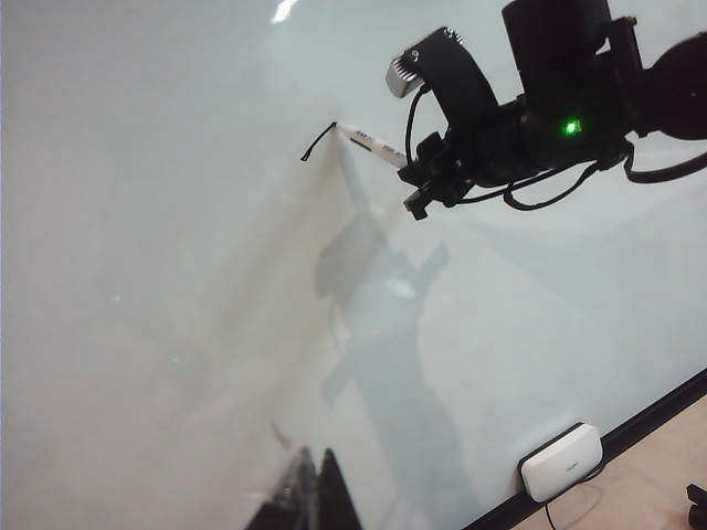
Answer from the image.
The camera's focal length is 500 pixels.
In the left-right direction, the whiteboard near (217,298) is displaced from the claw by 14cm to the left.
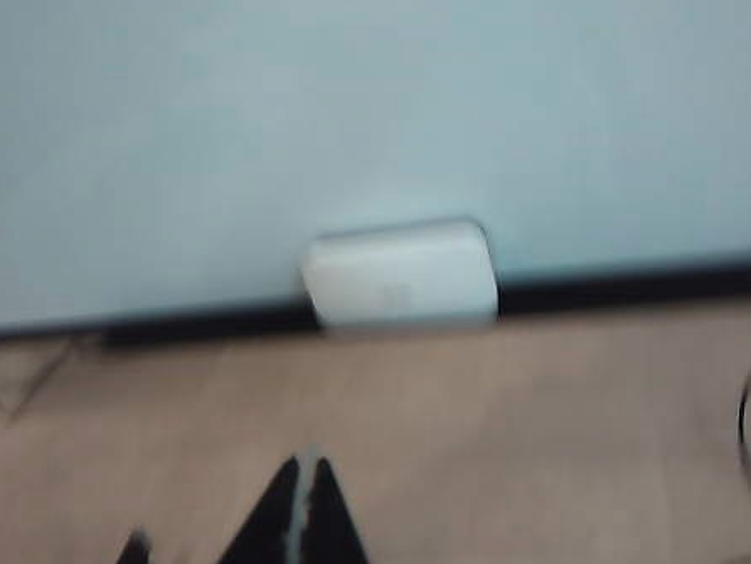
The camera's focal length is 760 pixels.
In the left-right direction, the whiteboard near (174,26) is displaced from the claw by 13cm to the left.
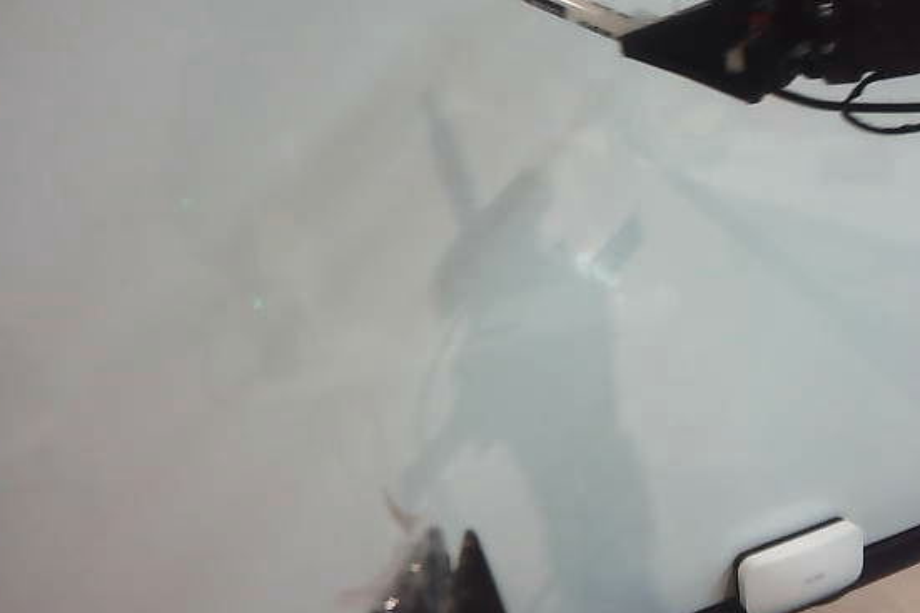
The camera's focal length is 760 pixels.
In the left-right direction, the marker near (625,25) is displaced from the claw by 6cm to the right.
